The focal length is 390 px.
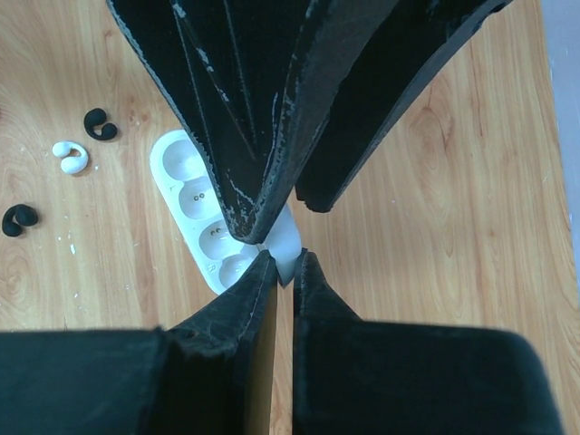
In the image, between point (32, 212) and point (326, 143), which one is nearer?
point (326, 143)

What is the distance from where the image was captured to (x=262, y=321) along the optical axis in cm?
8.4

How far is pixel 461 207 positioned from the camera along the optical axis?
1.283 ft

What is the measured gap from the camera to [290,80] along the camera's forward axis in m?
0.072

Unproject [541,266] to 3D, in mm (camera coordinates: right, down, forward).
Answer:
(267, 52, 406)

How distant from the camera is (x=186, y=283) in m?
0.340

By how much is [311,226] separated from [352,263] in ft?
0.176

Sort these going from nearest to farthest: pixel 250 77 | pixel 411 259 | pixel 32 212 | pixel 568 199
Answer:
pixel 250 77 → pixel 32 212 → pixel 411 259 → pixel 568 199

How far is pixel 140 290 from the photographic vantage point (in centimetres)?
33.3

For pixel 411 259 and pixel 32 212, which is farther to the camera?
pixel 411 259

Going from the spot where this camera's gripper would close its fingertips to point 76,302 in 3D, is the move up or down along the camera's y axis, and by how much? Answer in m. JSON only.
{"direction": "down", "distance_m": 0.053}

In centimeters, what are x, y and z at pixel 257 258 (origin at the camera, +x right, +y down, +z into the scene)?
(-1.1, 1.4, 13.2)

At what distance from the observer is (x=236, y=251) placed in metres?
0.148

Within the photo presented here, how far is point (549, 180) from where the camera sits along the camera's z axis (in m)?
0.411

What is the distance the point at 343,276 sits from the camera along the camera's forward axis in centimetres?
36.6

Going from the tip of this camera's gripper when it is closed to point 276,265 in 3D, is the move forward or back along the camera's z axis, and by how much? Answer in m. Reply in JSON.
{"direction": "back", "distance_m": 0.023}

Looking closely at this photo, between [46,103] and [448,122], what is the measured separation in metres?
0.370

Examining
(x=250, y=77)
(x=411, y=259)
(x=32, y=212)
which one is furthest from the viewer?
(x=411, y=259)

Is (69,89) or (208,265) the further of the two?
(69,89)

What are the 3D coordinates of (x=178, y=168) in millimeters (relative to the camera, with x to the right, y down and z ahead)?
(-39, -17, 137)

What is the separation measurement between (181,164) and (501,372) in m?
0.124

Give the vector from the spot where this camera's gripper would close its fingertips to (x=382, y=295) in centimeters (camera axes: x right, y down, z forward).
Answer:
(9.3, 5.8, 22.3)

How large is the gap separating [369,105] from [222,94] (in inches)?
1.56

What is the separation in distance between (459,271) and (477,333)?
1.278 feet

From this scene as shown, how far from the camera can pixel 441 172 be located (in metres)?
0.388

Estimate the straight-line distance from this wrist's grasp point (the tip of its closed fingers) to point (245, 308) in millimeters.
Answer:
60
